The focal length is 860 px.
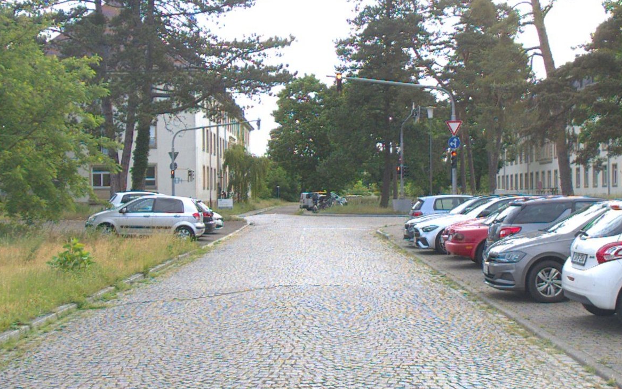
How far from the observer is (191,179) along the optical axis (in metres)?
67.4

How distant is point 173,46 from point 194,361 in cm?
3931

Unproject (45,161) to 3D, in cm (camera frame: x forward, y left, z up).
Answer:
(2470, 760, 90)

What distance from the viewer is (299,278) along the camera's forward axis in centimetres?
1588

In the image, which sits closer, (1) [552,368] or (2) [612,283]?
(1) [552,368]

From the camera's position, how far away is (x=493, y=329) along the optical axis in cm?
1030

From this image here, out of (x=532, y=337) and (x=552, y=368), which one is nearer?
(x=552, y=368)

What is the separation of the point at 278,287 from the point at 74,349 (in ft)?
19.3

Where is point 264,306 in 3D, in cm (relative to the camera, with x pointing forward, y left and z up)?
(1169, 63, -145)

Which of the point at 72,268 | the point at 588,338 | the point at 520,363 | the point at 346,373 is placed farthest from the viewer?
the point at 72,268

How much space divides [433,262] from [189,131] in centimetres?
5848

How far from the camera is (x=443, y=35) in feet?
224

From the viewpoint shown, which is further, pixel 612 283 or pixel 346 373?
pixel 612 283

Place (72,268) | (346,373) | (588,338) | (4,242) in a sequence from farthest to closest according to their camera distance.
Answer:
1. (4,242)
2. (72,268)
3. (588,338)
4. (346,373)

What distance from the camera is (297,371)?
735cm

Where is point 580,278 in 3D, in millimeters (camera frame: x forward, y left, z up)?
(10363, -3256, -966)

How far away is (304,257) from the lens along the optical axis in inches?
817

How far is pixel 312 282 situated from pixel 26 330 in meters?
6.01

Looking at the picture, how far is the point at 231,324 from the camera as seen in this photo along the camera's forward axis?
10176 mm

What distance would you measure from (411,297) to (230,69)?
3588cm

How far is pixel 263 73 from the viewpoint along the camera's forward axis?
153 ft

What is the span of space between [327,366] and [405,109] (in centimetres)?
6467

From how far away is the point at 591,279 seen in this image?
33.1 feet
